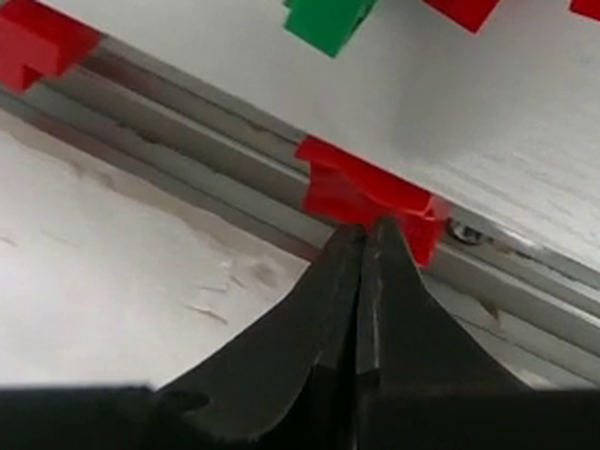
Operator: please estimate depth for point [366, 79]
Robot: 5.7 inches.
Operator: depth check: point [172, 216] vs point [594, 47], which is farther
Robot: Point [172, 216].
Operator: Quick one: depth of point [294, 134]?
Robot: 7.2 inches.
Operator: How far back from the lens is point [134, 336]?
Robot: 8.9 inches.
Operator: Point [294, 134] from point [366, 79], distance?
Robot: 1.6 inches.
